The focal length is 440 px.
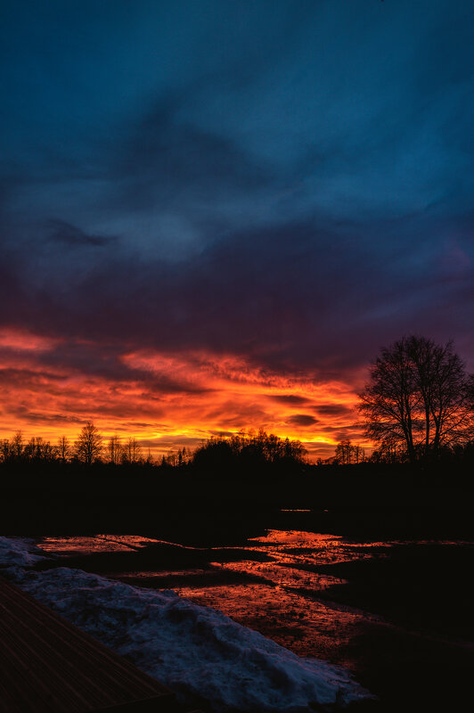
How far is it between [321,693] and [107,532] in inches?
487

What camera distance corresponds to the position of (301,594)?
269 inches

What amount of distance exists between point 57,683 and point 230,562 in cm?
707

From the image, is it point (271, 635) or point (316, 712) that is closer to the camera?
point (316, 712)

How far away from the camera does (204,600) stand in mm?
6375

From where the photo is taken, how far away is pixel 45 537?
12.4 meters

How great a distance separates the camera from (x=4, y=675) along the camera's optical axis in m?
2.92

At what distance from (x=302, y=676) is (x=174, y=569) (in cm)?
561

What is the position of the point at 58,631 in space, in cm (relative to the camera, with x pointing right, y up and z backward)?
(-155, -239, -379)

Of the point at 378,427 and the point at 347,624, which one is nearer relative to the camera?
the point at 347,624

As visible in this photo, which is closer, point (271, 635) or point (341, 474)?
point (271, 635)

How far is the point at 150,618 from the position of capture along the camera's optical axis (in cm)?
489

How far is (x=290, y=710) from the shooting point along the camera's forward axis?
10.2ft

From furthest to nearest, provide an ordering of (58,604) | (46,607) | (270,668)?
(58,604), (46,607), (270,668)

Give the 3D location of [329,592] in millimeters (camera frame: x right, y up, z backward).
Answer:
(1490, -3809, -7043)

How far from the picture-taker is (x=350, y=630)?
5.19 meters

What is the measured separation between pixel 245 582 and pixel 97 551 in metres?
4.54

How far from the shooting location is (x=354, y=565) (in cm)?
928

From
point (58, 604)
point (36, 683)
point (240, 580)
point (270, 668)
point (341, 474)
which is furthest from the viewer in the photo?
point (341, 474)

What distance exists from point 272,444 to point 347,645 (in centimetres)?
7387

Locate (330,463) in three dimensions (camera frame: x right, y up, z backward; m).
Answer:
(15.81, -18.06, -73.31)

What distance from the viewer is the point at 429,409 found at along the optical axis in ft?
101

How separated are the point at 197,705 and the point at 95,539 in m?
10.4
